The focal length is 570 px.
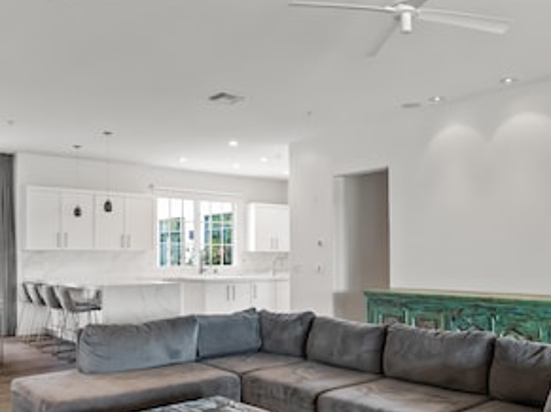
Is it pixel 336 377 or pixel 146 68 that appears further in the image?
pixel 146 68

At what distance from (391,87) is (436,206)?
1.48 m

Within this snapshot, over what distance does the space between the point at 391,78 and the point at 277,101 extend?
4.72ft

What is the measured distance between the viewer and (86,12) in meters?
4.26

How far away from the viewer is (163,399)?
373 centimetres

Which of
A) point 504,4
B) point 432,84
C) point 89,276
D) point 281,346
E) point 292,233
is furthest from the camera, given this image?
point 89,276

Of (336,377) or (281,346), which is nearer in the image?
(336,377)

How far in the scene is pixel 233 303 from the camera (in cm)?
983

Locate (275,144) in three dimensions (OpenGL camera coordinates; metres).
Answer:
(0.04, 0.92, -8.93)

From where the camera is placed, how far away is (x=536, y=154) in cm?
549

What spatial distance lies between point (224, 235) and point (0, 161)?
166 inches

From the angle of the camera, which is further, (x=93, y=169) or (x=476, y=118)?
(x=93, y=169)

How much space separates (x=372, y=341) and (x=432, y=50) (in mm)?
2490

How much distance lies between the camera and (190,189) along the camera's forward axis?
1166cm

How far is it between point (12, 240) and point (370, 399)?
8.08 metres

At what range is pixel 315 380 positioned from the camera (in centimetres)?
380

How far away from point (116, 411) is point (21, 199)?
23.4 feet

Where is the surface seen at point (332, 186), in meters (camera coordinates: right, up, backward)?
(0.81, 0.26, -7.91)

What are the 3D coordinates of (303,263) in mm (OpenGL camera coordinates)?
(437, -851, -8214)

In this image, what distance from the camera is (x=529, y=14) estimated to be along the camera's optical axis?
4.01 m

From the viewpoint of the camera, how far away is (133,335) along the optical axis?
439 cm

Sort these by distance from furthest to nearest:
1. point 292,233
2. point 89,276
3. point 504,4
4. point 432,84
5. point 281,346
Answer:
point 89,276 > point 292,233 > point 432,84 > point 281,346 > point 504,4

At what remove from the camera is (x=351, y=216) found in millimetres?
7996
